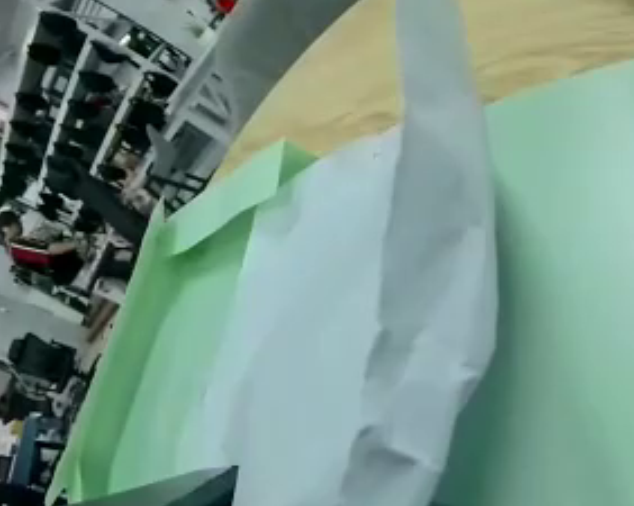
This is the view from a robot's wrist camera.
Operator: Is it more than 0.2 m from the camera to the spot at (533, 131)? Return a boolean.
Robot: False
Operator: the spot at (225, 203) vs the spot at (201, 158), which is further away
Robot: The spot at (201, 158).
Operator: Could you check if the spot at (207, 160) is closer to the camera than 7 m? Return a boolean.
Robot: True
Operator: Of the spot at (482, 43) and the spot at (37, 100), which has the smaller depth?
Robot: The spot at (482, 43).
